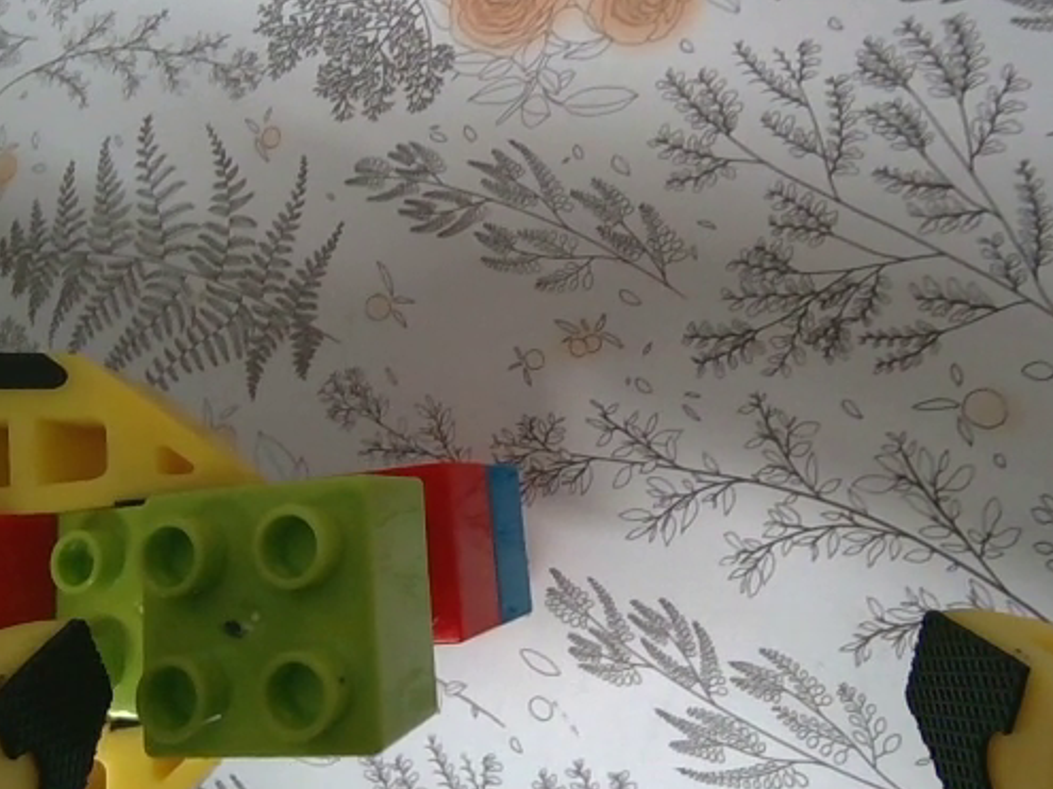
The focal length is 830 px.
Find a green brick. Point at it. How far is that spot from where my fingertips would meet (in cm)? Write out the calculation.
Where the fingertips would meet: pixel (510, 655), depth ≈ 9.3 cm
Green brick: pixel (288, 607), depth ≈ 9.7 cm
Forward = object depth − fingertip depth = 9.7 − 9.3 = 0.4 cm
Right of the fingertips ≈ -2.6 cm
Down from the fingertips ≈ -0.4 cm
Distance = √(forward² + right² + down²) = √(0.4² + (-2.6)² + (-0.4)²) = 2.7 cm
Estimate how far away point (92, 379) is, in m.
0.136
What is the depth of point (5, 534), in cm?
12.4
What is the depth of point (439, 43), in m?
0.255
